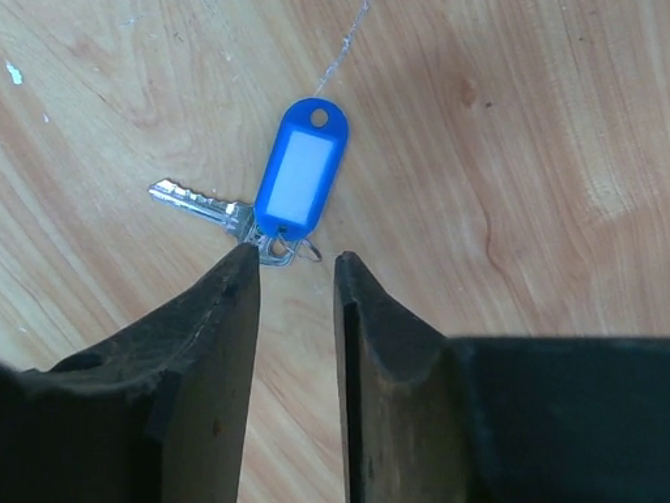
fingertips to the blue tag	0.05 m
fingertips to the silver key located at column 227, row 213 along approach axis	0.03 m
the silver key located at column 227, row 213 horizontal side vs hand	Left
